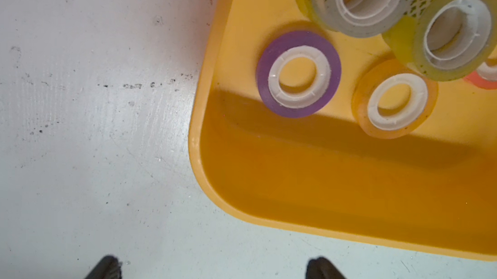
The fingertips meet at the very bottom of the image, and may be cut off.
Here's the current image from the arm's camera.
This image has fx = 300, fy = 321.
> Closer to the TCP: the purple tape roll at <299, 44> or the tall yellow-green roll at <444, 36>?
purple tape roll
